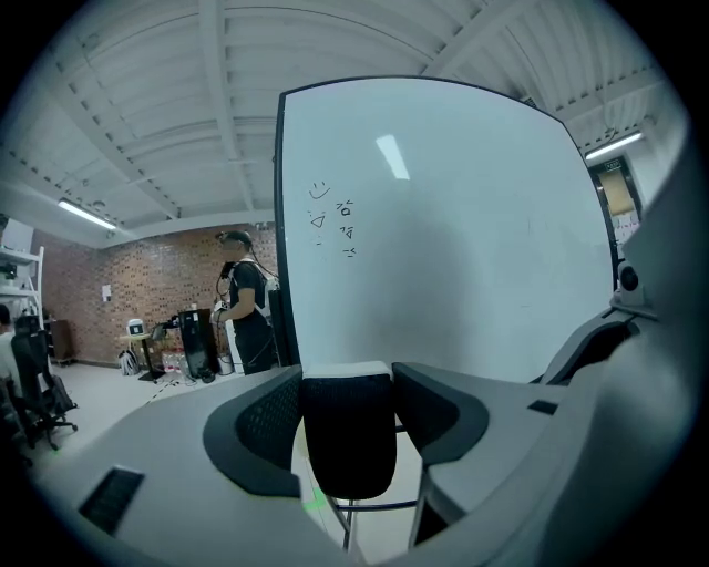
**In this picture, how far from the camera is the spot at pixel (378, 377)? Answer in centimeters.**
Around 8.5 cm.

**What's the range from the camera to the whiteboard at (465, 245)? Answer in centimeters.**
I'd estimate 27.4 cm.

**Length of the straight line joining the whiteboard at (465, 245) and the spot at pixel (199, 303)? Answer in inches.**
approx 135.1 in

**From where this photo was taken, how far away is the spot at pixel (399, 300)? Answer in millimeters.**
Depth: 281 mm.

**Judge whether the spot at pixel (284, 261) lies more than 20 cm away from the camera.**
yes

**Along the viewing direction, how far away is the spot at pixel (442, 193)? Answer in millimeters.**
I'd say 278 mm.

